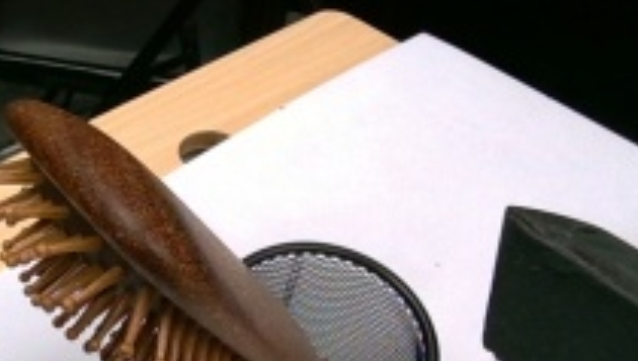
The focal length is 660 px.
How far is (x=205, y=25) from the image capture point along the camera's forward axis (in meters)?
0.900

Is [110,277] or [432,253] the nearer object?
[110,277]

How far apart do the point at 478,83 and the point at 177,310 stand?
485 mm

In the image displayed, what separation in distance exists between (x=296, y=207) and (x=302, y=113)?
9.7 cm

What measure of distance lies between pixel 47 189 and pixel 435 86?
0.458 m

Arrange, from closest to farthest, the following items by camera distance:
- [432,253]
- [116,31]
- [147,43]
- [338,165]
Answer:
[432,253] → [338,165] → [147,43] → [116,31]

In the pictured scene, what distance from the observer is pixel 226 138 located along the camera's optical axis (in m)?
0.508

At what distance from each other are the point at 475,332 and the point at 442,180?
0.128 m

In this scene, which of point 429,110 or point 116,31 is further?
point 116,31

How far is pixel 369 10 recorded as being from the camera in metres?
1.536

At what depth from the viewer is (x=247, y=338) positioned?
0.151 metres

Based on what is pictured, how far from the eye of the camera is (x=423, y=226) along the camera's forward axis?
453 mm

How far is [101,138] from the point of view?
0.480 feet

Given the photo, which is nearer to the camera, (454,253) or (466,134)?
(454,253)

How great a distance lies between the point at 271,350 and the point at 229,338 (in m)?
0.019

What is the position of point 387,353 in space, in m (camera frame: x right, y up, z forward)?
(0.028, -0.073, 0.280)

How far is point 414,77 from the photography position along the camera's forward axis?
578 millimetres

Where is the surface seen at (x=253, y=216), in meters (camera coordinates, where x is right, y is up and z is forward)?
(-0.043, -0.024, 0.426)

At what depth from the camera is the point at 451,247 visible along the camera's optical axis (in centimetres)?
44.5

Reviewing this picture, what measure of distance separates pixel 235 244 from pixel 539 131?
27.6 centimetres

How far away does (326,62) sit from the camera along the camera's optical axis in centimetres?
61.1

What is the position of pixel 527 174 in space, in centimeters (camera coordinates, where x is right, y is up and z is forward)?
(14.7, 0.3, 51.4)

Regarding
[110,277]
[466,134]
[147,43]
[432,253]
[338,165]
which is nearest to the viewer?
[110,277]
